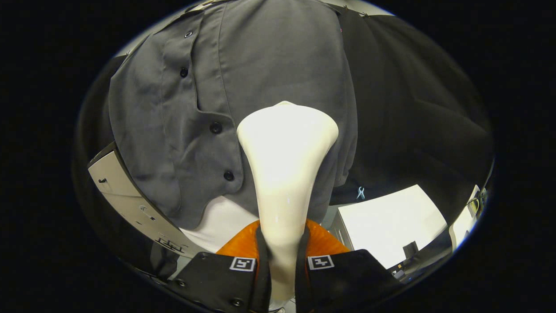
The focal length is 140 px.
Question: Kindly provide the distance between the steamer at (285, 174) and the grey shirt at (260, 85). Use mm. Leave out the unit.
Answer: 135

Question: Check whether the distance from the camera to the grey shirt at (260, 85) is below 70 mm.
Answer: No.

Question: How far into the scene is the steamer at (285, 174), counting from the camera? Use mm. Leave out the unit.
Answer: 112

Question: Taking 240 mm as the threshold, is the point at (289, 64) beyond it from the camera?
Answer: No.

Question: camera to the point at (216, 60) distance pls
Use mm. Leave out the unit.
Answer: 143

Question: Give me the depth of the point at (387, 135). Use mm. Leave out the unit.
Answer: 841

